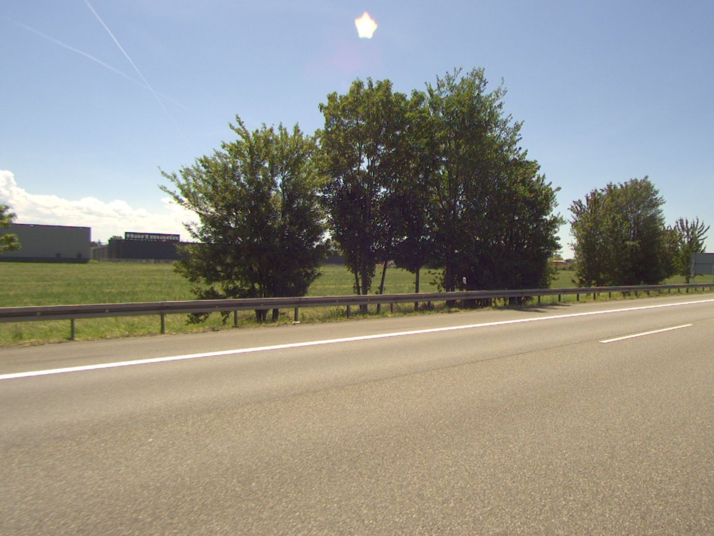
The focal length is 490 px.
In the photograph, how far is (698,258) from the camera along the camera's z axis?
154 feet

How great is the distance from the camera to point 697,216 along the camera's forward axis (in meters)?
54.1

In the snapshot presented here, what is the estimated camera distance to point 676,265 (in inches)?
1892

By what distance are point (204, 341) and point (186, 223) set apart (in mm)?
7686

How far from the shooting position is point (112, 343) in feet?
34.2

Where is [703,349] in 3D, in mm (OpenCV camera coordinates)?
(6683, 1507, 9244)

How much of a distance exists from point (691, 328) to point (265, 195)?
13.8 m

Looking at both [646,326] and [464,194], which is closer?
[646,326]

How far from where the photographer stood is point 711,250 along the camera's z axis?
1816 inches

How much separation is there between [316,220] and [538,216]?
1649 centimetres

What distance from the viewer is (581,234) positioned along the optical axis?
125ft

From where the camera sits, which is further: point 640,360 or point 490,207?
point 490,207

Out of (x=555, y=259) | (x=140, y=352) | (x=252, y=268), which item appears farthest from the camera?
(x=555, y=259)

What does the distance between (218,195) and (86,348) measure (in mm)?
8689

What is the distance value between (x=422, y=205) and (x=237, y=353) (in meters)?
18.6

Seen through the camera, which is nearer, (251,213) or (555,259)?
(251,213)

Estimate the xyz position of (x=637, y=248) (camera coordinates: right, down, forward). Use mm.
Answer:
(24146, -1622, 41554)

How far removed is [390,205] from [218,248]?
9.30 meters

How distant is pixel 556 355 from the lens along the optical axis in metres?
8.67

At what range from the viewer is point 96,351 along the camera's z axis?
9.20 m

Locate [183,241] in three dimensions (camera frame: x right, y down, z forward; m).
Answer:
(-6.29, -0.93, 17.98)

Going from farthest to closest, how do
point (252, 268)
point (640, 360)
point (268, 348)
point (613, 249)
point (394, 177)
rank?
point (613, 249)
point (394, 177)
point (252, 268)
point (268, 348)
point (640, 360)

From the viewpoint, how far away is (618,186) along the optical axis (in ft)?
138
